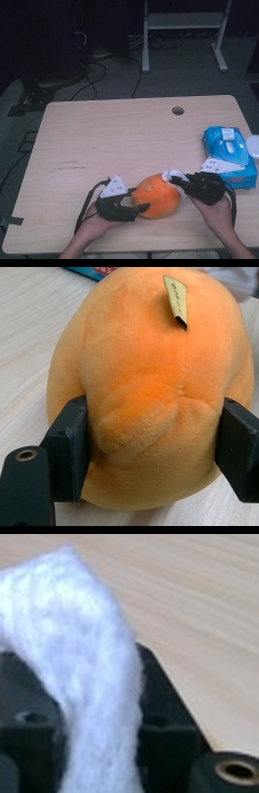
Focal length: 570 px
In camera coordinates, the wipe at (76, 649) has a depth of 9 centimetres.
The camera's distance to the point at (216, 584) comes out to 32 centimetres.
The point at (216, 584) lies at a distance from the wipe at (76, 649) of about 25 centimetres.
